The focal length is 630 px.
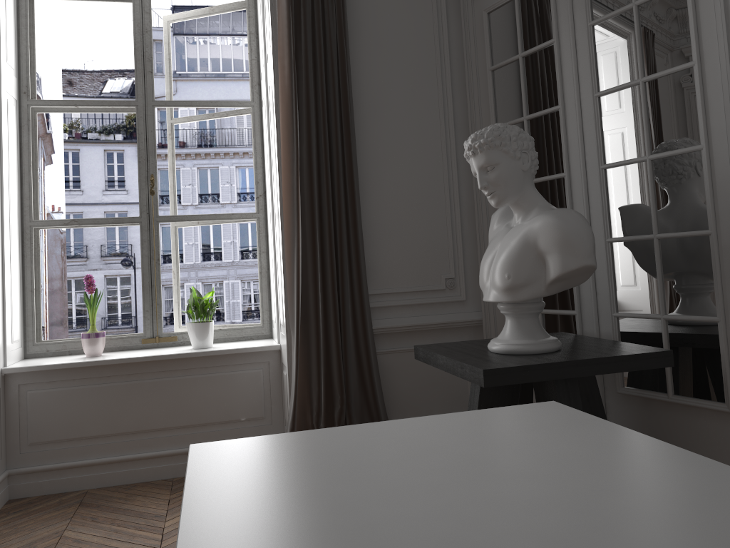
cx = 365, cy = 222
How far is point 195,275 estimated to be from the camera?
6742 mm

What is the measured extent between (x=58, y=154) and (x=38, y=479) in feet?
12.9

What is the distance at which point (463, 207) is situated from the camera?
3706mm

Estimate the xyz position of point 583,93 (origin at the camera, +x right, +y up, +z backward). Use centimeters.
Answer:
(103, 61, -296)

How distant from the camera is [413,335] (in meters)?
3.57

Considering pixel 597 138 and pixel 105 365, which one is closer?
pixel 597 138

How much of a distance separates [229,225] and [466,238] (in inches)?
148

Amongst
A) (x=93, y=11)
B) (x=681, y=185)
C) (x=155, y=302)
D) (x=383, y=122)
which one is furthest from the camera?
(x=93, y=11)

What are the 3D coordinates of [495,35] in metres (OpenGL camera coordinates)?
(0.72, 1.03, -3.48)

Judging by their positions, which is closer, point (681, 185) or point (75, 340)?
point (681, 185)

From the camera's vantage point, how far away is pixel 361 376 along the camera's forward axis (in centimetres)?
337

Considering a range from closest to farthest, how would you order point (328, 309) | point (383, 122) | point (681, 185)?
point (681, 185) → point (328, 309) → point (383, 122)

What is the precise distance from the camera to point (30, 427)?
339 centimetres

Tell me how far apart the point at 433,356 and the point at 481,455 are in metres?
1.41

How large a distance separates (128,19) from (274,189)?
4.21m

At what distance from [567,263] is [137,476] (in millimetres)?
2639

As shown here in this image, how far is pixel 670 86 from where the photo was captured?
2.57 meters

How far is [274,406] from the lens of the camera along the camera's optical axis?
12.1 feet

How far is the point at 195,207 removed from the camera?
6796 mm

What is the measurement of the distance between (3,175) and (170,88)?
1373 mm

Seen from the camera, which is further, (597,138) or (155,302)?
(155,302)

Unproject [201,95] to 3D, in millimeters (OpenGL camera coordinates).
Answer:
(-1791, 1395, -6898)

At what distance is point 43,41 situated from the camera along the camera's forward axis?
644 cm
